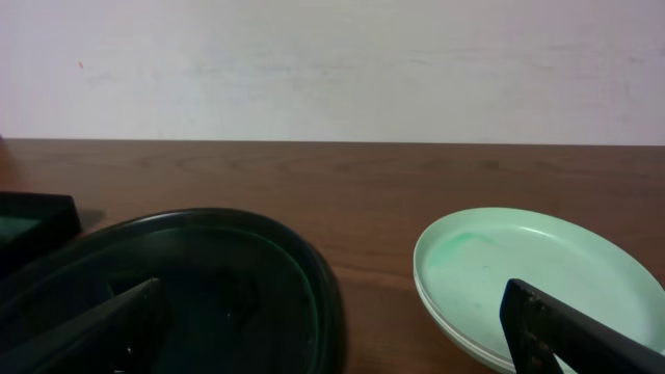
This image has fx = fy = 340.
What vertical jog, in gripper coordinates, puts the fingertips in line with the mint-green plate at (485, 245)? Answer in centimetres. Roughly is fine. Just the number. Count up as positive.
-12
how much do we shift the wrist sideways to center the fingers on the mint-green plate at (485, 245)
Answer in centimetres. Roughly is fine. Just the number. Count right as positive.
16
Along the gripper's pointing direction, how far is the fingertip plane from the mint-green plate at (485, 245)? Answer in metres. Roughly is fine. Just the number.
0.21
